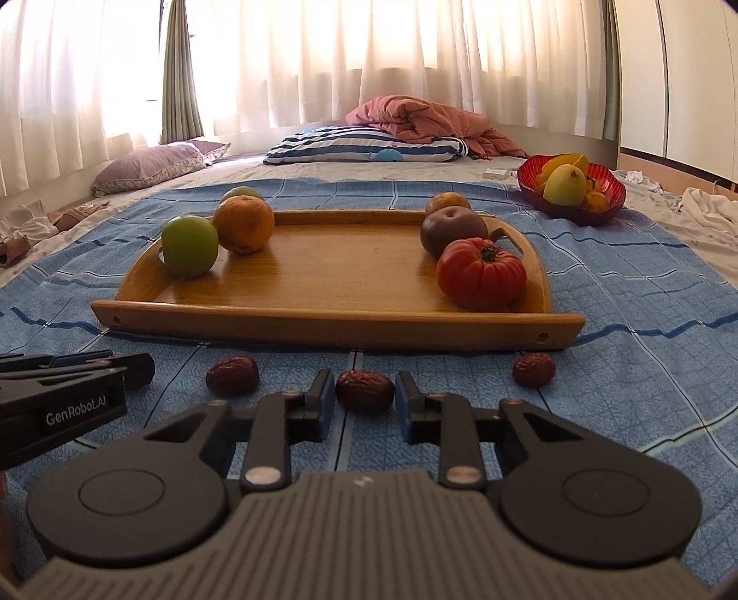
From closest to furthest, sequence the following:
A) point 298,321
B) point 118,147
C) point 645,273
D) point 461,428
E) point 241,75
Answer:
point 461,428 → point 298,321 → point 645,273 → point 118,147 → point 241,75

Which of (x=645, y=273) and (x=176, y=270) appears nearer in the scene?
(x=176, y=270)

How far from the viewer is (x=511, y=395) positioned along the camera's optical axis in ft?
0.56

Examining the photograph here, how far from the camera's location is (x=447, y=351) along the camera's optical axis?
8.32 inches

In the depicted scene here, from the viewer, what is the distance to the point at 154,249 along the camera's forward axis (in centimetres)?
29.0

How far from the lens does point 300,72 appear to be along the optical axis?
1.40 m

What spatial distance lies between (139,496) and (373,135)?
3.902 ft

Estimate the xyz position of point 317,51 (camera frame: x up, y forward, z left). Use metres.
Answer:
(1.166, 1.348, 0.228)

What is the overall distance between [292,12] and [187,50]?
55.7 centimetres

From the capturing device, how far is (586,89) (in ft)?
4.12

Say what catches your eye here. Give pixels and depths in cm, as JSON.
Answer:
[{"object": "bed", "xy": [646, 323], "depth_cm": 21.8}, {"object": "bowl", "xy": [572, 210], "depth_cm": 47.3}, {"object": "tray", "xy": [323, 319], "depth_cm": 20.3}, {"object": "tomato", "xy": [480, 275], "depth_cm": 22.2}]

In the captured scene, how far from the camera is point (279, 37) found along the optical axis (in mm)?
1303

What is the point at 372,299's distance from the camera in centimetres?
26.2

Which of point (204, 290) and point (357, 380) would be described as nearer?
point (357, 380)

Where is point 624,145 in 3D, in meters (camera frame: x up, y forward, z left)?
(0.708, 1.179, -1.236)

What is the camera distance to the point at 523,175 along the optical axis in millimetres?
576

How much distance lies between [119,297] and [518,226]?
453 mm

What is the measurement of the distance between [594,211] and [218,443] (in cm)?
60.6
